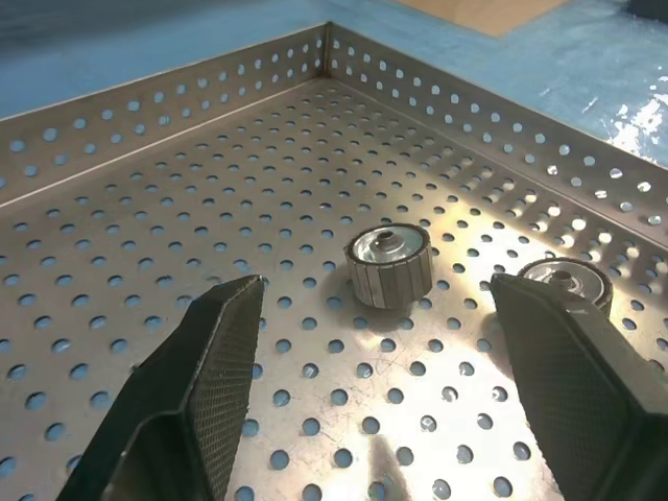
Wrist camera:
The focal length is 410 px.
gripper aperture needed for the metal roller at (388, 256)?

33 millimeters

Let me know the depth of the metal roller at (388, 256).

169 millimeters

